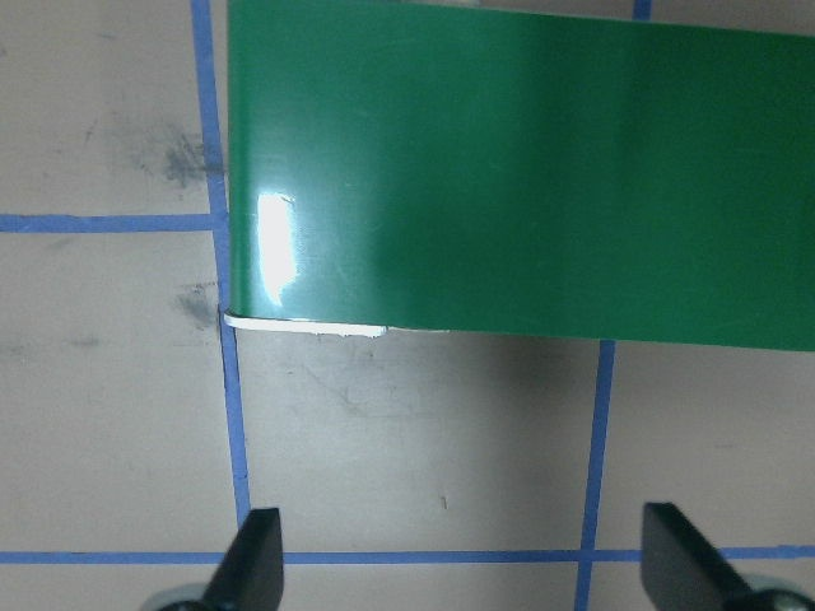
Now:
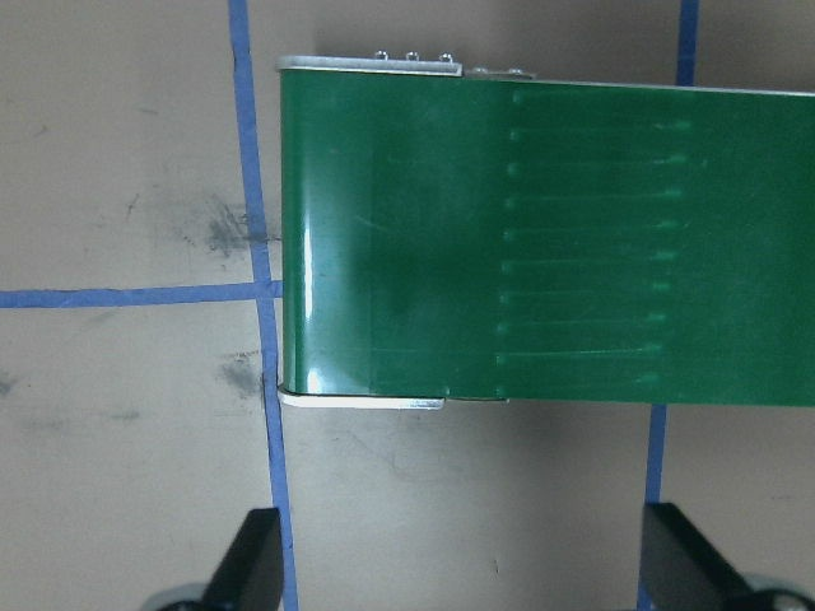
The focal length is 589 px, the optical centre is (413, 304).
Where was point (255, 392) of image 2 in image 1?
[211, 323]
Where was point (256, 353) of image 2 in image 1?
[212, 284]
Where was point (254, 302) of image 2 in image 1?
[210, 233]
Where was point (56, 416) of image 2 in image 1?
[17, 341]
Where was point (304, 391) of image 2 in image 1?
[250, 314]
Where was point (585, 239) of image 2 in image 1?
[525, 171]
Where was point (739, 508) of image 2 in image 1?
[683, 453]
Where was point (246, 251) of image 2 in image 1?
[203, 181]
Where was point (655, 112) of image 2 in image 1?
[597, 44]
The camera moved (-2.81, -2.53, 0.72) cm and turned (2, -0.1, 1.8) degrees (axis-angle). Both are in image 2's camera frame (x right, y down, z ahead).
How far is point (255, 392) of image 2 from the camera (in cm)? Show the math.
In image 1: (211, 323)
Lens distortion: small
Without the rotation = (211, 323) rotated by (-2, 0.1, -1.8) degrees = (213, 350)
Parallax in x = 213 - 255 = -42 px
Pixels from centre = 213 - 413 = -200 px
Depth = (focal length × move right - pixels from centre × move ahead) / parallax = (589 × (-2.81) - (-200) × 0.72) / (-42) = (-1655.09 - (-144)) / (-42) = -1511.09 / (-42) = 36.0 cm
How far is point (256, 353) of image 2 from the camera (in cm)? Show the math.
In image 1: (212, 284)
Lens distortion: small
Without the rotation = (212, 284) rotated by (-2, 0.1, -1.8) degrees = (213, 311)
Parallax in x = 213 - 256 = -43 px
Pixels from centre = 213 - 413 = -200 px
Depth = (focal length × move right - pixels from centre × move ahead) / parallax = (589 × (-2.81) - (-200) × 0.72) / (-43) = (-1655.09 - (-144)) / (-43) = -1511.09 / (-43) = 35.1 cm
